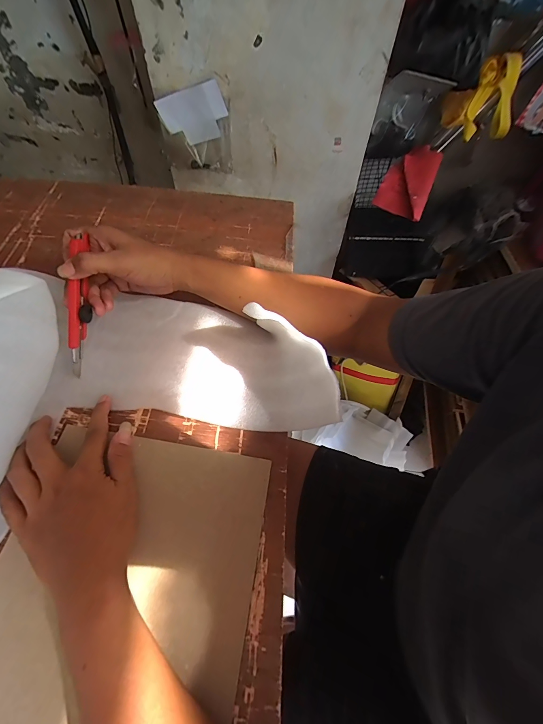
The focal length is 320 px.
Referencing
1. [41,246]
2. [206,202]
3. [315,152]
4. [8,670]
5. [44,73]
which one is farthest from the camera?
[44,73]

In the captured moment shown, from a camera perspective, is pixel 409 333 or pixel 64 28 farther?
pixel 64 28

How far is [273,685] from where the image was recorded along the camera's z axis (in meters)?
0.26

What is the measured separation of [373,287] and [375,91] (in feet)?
1.34

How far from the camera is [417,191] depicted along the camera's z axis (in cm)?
69.1

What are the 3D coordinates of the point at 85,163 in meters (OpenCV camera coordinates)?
(-0.581, -0.621, 0.998)

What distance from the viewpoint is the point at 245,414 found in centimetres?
37.7

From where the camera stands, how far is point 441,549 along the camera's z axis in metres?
0.29

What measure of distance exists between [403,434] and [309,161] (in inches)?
38.23

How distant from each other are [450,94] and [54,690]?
0.98 metres

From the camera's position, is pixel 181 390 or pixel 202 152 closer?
pixel 181 390

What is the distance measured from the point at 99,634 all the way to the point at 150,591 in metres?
0.07

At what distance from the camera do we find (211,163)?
2.414 feet

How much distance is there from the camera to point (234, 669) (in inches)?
10.56

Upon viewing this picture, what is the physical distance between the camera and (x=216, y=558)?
30.4 cm

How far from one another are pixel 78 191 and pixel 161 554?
61.7 cm

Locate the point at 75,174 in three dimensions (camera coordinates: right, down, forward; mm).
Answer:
(-635, -606, 1035)

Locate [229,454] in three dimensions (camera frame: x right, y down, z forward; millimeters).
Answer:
(-47, 102, 353)

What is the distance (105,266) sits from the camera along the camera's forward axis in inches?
13.94

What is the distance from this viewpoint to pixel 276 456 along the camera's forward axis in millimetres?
361

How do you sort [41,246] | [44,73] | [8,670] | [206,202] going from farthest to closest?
[44,73] → [206,202] → [41,246] → [8,670]

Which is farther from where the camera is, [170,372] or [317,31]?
[317,31]

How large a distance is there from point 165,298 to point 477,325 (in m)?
0.37
